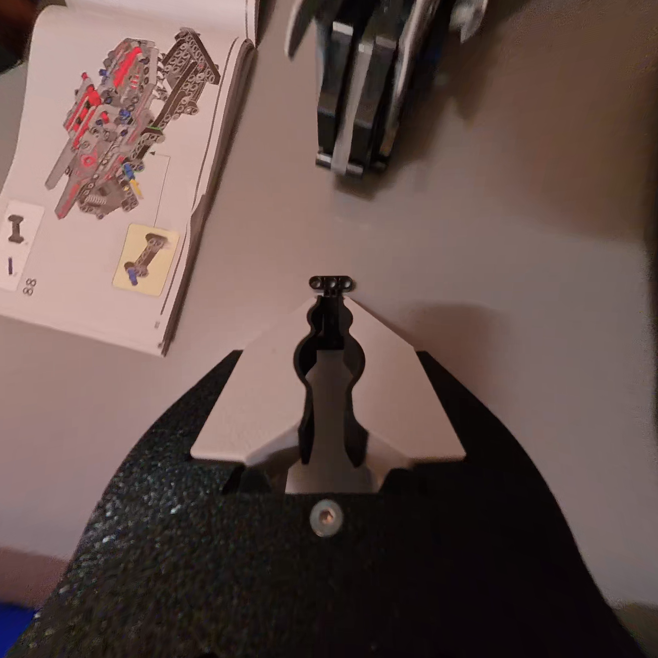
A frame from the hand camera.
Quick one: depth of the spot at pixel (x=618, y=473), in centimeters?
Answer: around 14 centimeters
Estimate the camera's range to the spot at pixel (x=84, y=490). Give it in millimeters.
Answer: around 151 millimeters
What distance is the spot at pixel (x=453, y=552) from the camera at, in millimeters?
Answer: around 46 millimeters
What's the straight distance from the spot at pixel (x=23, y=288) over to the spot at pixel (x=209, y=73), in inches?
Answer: around 6 inches
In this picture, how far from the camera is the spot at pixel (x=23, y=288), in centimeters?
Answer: around 16 centimeters
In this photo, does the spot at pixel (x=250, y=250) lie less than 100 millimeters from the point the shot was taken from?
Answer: no
